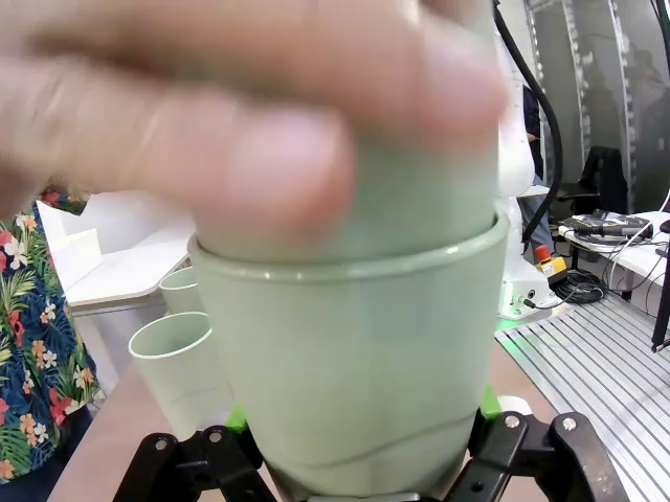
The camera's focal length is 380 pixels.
the surface at 490,251 depth (from camera) (mm): 75
the surface at 151,283 depth (from camera) (mm): 1031
the surface at 517,442 depth (from camera) (mm): 90
